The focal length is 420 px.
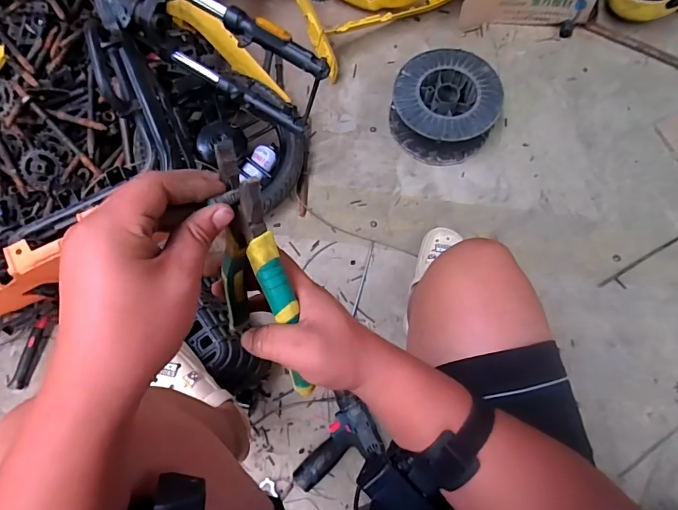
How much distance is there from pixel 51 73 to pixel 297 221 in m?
0.709

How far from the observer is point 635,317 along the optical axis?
110.4 centimetres

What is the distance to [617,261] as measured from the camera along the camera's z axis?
1.123 meters

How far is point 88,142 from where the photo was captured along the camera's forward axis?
1047 millimetres

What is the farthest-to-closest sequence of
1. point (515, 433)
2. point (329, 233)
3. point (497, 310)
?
point (329, 233) → point (497, 310) → point (515, 433)

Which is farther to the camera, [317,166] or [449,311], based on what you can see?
[317,166]

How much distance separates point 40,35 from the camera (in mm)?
1085

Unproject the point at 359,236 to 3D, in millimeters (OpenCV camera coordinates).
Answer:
(54, -48, 1104)

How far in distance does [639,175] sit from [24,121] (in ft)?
5.345

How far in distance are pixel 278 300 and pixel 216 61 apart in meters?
1.200

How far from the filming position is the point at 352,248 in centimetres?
109.3

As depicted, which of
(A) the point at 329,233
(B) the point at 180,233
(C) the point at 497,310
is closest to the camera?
(B) the point at 180,233

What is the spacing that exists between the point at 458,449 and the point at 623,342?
1.002 meters

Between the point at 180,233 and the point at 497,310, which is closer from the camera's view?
the point at 180,233

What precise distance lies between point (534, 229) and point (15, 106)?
1.340 metres

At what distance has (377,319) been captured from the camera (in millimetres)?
1036

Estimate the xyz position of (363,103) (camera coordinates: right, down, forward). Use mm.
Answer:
(72, -439, 1235)

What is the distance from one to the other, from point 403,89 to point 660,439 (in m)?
1.049

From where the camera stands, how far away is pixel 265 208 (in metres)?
1.056

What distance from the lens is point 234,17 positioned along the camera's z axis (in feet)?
2.633

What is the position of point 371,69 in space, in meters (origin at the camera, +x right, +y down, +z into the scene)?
(0.096, -0.550, 1.263)

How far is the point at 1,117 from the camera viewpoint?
3.344 feet

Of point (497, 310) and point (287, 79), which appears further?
point (287, 79)
